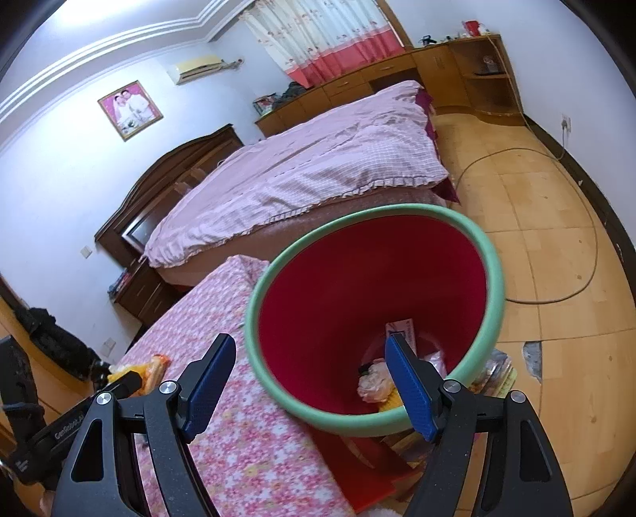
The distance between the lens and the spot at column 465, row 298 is 24 centimetres.
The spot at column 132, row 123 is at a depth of 164 centimetres.
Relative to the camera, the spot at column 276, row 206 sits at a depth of 80 centimetres.
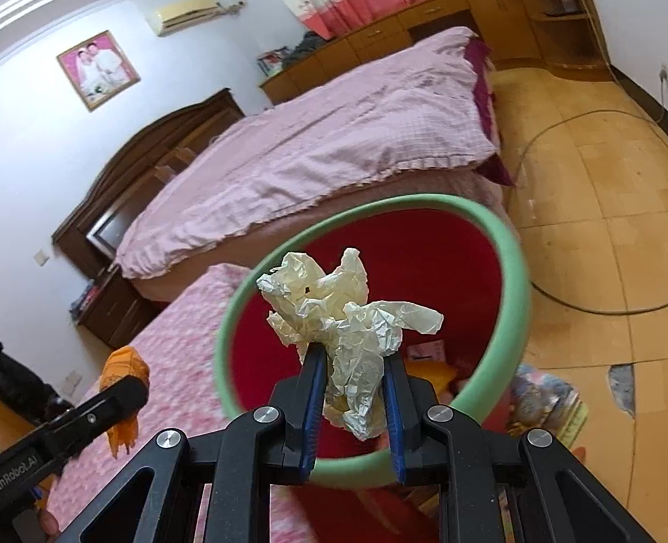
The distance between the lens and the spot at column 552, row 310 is 69 centimetres.
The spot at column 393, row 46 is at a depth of 229 centimetres.
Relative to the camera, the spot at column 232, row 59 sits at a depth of 279 centimetres.
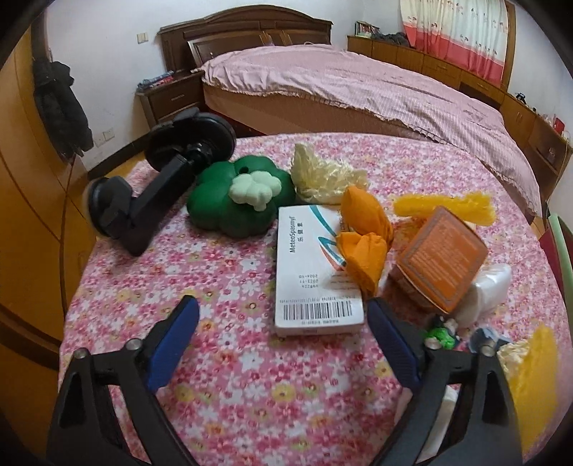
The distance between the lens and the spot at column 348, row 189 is 12 centimetres.
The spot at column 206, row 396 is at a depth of 10 centimetres.
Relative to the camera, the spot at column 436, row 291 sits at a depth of 9 centimetres.
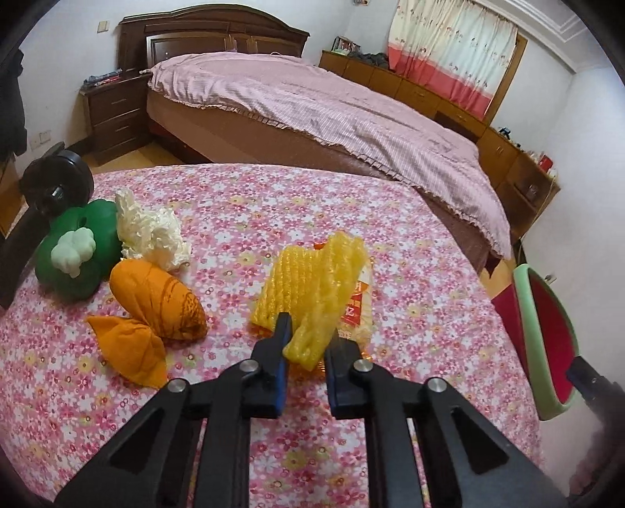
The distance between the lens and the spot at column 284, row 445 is 10 centimetres.
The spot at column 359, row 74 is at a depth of 233 centimetres.
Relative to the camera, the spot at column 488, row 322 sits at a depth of 19 centimetres.
